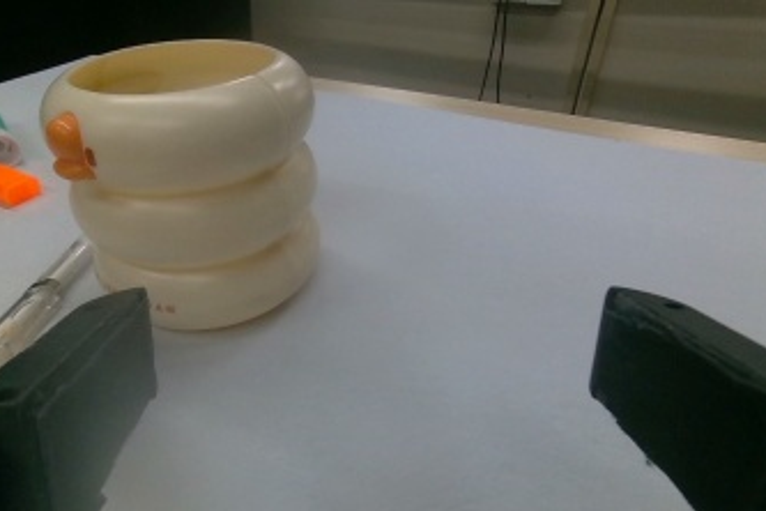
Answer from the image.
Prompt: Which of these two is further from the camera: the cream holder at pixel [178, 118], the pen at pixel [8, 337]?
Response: the pen

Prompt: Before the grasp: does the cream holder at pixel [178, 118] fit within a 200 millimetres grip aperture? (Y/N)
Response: Y

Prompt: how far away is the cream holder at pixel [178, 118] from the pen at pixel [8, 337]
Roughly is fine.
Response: 5 inches

